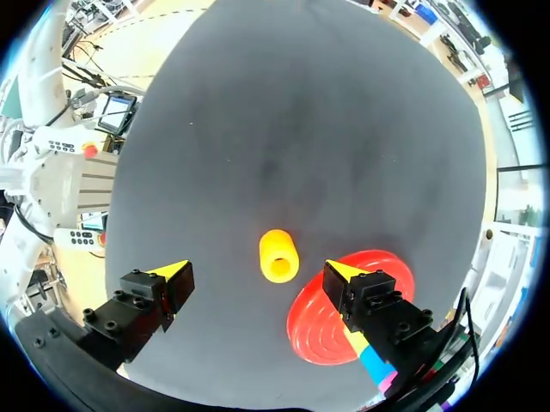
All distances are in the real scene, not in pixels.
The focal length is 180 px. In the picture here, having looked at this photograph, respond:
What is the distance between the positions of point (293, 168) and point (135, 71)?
139.2 cm

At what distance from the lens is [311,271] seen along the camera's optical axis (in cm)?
16.7

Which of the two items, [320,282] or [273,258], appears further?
[320,282]

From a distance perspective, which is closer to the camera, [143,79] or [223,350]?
[223,350]

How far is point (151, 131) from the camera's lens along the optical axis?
0.17 metres

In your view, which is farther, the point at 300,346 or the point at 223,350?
the point at 223,350

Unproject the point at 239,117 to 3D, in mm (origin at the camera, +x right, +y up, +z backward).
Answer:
(-25, 83, -165)

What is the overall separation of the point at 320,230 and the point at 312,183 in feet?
0.15

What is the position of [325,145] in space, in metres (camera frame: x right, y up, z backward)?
(0.058, 0.053, -0.163)

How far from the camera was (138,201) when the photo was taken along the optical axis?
172 millimetres

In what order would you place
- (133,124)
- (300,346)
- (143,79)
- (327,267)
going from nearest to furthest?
(327,267), (300,346), (133,124), (143,79)

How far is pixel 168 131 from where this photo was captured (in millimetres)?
168

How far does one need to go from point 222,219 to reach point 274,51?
0.662 ft

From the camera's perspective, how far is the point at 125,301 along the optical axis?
5.3 centimetres

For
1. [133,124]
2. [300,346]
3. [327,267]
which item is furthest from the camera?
[133,124]

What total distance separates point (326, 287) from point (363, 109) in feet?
0.59

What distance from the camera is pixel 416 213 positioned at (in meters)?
0.16

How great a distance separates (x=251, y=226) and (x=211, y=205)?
0.04 metres

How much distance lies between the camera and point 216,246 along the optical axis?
17.0 cm

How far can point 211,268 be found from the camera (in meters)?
0.17

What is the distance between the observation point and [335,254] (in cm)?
16.6

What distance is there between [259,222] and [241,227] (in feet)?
0.06

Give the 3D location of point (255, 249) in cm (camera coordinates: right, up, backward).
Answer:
(-0.9, -4.6, -16.8)
